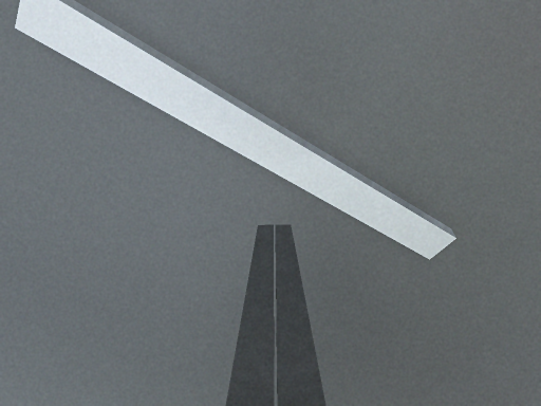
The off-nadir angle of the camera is 36 deg.
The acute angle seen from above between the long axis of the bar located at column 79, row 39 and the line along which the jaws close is 33 deg.
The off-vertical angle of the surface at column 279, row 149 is 90 deg.
